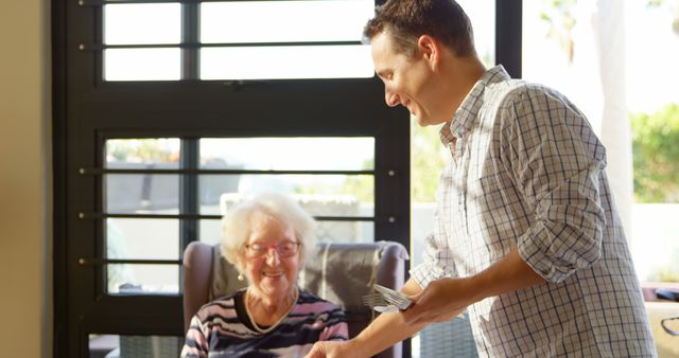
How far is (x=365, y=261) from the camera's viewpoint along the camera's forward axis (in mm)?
2926

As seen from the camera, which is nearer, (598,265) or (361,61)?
(598,265)

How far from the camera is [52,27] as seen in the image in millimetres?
3494

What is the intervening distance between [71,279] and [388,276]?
1416 mm

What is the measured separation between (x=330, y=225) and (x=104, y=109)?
1026 millimetres

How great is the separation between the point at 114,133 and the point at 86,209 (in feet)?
1.07

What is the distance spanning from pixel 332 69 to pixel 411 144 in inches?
16.6

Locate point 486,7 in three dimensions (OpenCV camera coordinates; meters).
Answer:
(0.55, -0.65, 3.24)

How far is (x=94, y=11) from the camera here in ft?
11.4

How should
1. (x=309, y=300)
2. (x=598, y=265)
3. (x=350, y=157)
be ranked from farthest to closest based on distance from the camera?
(x=350, y=157), (x=309, y=300), (x=598, y=265)

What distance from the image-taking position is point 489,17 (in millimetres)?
3242

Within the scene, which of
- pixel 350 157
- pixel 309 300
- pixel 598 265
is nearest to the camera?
pixel 598 265

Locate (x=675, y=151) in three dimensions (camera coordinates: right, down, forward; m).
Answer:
(1.26, -0.10, 3.23)

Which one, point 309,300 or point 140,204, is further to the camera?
point 140,204

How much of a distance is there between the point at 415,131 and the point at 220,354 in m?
1.15

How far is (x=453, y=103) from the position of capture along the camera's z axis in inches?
62.7

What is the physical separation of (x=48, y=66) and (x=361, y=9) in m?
1.29

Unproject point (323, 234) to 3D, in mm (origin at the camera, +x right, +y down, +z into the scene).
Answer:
(-64, 216, 3334)

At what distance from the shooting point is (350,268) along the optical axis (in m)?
2.93

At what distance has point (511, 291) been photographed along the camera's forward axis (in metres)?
1.38

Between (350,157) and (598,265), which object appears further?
(350,157)

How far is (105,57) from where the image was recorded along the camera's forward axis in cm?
349

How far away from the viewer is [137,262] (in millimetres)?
3439
